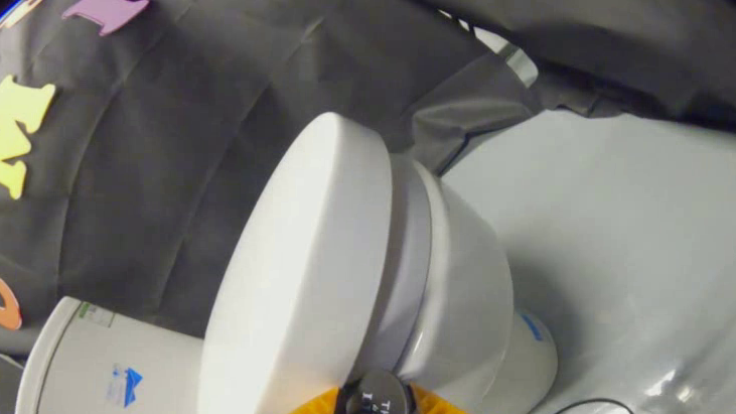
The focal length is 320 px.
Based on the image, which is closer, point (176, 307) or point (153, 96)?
point (153, 96)

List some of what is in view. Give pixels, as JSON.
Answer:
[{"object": "toilet lid", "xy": [300, 288]}, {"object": "toilet bowl", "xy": [464, 298]}, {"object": "cistern", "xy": [104, 393]}, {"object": "small dark round knob", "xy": [377, 412]}, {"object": "white floor", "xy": [660, 237]}]

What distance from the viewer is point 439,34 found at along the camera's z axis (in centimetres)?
76.0

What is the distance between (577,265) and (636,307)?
0.494 ft

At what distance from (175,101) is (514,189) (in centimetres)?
91.5

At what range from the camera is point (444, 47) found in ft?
2.590

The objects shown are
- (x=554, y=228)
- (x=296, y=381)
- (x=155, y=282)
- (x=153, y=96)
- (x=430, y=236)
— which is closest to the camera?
(x=296, y=381)

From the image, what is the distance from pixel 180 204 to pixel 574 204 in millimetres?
982

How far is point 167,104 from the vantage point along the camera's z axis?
2.333ft

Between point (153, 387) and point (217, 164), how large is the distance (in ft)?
2.207

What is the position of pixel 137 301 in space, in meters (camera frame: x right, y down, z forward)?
(-0.778, 0.316, 0.834)

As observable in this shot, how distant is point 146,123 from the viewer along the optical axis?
703 millimetres

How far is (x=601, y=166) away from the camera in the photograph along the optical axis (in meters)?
0.555

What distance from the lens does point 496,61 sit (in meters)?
0.826

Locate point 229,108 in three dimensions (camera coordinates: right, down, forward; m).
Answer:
(-0.372, -0.323, 0.788)

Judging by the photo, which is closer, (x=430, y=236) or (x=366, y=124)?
(x=430, y=236)

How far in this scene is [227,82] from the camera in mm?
756

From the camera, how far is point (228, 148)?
0.830m
